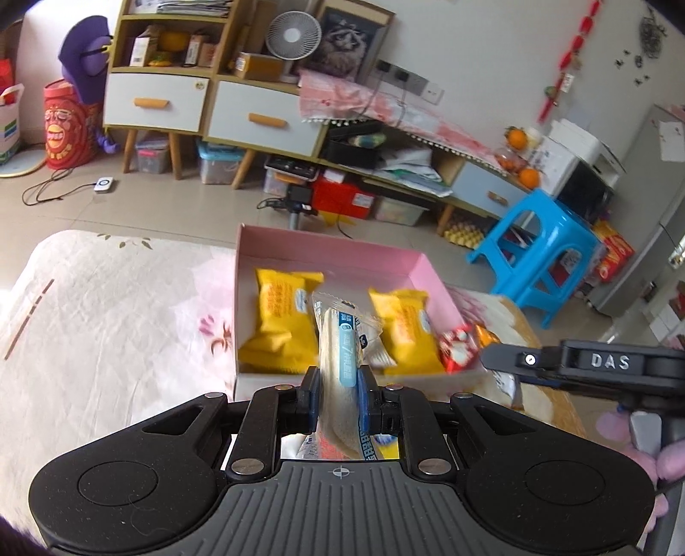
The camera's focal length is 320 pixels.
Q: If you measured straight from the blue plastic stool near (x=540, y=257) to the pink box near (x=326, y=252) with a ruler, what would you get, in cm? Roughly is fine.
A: 92 cm
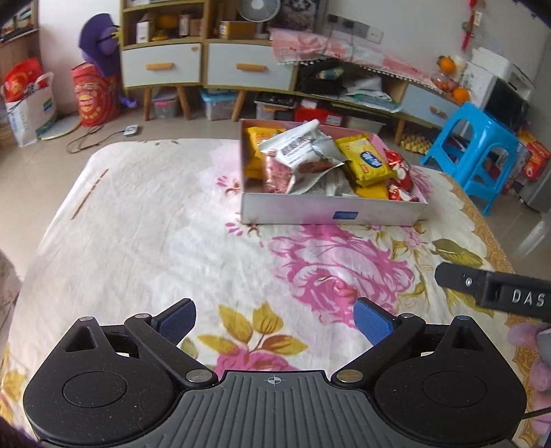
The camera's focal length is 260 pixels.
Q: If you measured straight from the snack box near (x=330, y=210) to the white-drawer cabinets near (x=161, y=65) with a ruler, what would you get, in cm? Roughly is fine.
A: 102 cm
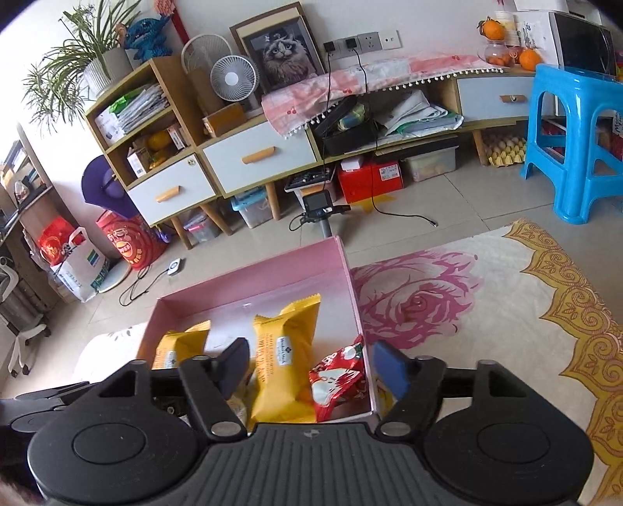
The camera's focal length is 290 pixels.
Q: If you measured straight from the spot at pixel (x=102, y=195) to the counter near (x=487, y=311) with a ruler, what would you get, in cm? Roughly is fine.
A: 137 cm
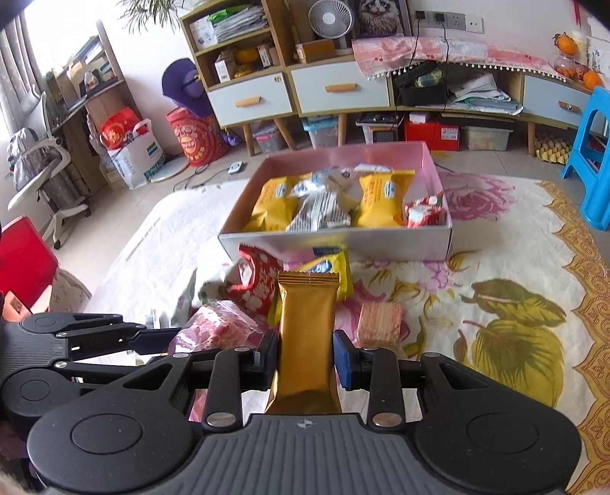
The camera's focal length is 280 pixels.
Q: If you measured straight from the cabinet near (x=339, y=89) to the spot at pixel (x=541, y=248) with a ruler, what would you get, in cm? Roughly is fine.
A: 94 cm
